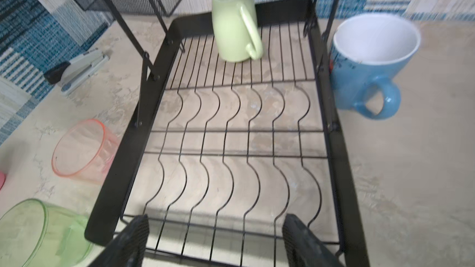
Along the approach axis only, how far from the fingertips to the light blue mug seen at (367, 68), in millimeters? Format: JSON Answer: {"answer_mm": 150}
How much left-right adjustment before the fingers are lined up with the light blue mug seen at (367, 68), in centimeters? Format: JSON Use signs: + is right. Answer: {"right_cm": 17.0}
